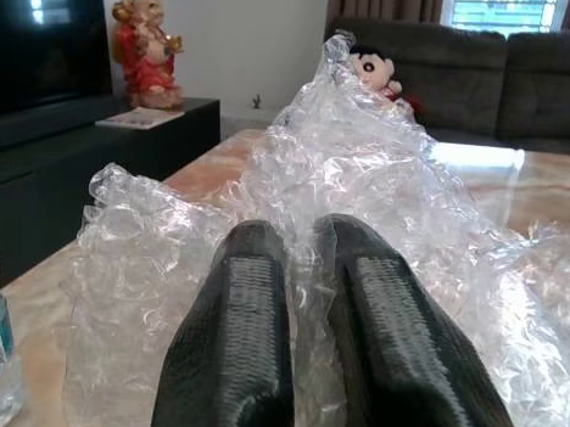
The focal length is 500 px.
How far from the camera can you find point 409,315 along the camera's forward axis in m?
0.065

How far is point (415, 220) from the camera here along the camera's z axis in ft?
0.393

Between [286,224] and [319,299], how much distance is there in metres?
0.025

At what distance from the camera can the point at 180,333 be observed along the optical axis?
6.6 cm

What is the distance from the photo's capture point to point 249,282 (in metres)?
0.068

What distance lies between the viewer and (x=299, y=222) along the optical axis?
10.6cm

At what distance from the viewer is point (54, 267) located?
1.400 feet

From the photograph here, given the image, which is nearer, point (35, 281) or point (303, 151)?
point (303, 151)

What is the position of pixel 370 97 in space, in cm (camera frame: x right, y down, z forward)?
(2.5, -3.4, 14.6)

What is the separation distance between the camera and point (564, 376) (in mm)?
104

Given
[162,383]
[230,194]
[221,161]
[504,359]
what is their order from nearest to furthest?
[162,383] < [504,359] < [230,194] < [221,161]

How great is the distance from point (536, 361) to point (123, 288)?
0.295ft

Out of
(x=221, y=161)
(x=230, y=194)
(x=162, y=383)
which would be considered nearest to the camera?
(x=162, y=383)

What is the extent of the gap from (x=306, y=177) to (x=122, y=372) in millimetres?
61

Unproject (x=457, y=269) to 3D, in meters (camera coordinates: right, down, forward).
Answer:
(0.039, 0.012, 0.114)

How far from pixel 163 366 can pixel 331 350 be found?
0.090 feet

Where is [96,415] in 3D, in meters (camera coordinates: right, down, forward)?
(-0.041, 0.044, 0.107)

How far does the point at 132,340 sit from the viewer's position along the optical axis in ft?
0.356

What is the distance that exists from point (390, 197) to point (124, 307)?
68mm

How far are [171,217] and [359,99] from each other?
0.064 metres

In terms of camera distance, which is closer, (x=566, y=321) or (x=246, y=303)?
(x=246, y=303)

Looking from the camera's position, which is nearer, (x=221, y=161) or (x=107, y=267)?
(x=107, y=267)

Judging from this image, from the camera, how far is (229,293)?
66 mm
